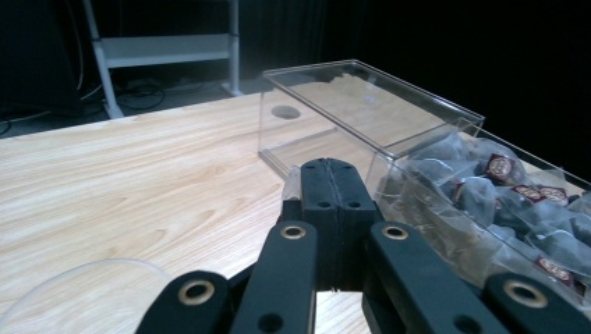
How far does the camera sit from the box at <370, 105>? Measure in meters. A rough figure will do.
0.41 meters

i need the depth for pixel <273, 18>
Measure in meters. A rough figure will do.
2.03 meters

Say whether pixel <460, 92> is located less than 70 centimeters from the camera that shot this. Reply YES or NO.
NO

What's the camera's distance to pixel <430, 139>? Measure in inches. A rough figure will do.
10 inches

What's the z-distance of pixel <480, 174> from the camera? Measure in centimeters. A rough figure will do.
27 centimeters

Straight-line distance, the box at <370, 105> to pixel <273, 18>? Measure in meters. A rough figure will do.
1.87 meters

